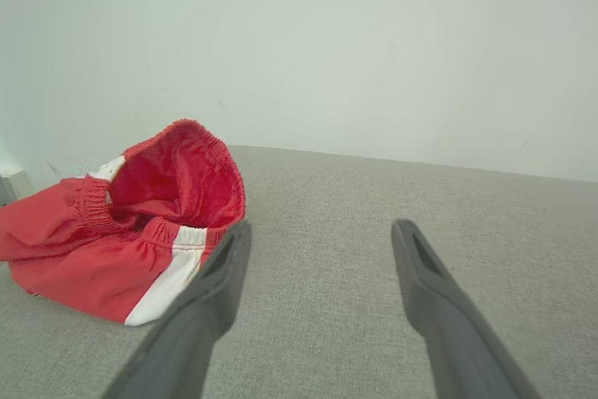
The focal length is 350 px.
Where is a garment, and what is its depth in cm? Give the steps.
Position in the image: (106, 241)
Edge pixels: (25, 288), (242, 183)
Span in pixels = sqrt((242 - 25)**2 + (288 - 183)**2) = 241 px
Real span ~ 17.6 cm
Distance = focal length * real span / span in pixels = 350 * 17.6 / 241 = 25.6 cm
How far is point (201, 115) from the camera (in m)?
0.70
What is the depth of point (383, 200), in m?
0.38
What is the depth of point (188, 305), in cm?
7.8
